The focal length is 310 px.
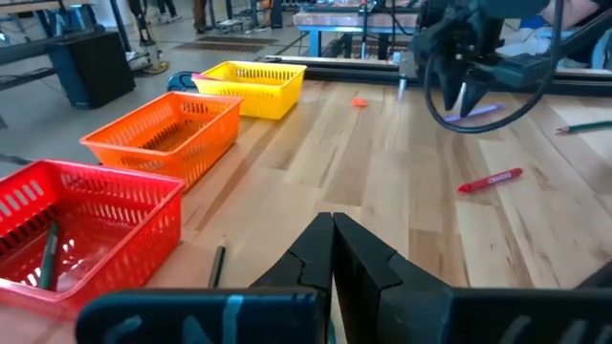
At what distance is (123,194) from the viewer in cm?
26.5

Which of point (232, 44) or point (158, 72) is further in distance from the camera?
point (232, 44)

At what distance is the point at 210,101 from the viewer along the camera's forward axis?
16.05 inches

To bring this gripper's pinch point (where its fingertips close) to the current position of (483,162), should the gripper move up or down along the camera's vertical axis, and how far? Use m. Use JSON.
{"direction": "up", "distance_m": 0.033}

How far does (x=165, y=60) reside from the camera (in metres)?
3.902

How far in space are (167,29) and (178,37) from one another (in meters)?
0.418

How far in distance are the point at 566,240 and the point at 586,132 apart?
24.8 cm

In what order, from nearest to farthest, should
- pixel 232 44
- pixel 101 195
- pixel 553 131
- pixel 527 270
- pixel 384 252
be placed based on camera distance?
pixel 384 252, pixel 527 270, pixel 101 195, pixel 553 131, pixel 232 44

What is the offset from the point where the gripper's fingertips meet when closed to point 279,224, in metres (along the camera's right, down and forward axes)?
(-0.036, 0.026, 0.171)

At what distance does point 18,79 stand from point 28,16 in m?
0.756

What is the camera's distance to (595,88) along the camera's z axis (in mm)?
509

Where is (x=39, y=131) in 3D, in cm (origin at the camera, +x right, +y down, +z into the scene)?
(-215.4, -34.9, 246.0)

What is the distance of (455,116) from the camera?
46.4 centimetres

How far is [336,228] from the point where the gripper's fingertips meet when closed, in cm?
1.9

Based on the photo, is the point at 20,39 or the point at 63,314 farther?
the point at 20,39

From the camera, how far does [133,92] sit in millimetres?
3113

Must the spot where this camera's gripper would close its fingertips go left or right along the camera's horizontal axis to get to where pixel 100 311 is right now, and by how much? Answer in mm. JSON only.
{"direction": "left", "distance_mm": 33}

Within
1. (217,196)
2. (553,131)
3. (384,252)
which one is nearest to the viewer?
(384,252)

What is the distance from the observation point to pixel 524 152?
374mm

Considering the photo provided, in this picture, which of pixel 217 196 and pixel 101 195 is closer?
pixel 101 195

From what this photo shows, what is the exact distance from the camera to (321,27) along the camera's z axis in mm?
1514

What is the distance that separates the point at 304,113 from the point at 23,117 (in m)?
3.361

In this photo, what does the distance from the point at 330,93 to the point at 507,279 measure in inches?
16.36

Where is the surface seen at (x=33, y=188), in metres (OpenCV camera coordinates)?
(-0.237, 0.012, 0.265)

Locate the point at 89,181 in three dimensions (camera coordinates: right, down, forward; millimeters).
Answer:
(-192, 6, 269)

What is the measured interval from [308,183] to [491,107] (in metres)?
0.346

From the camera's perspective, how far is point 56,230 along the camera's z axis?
27.0 cm
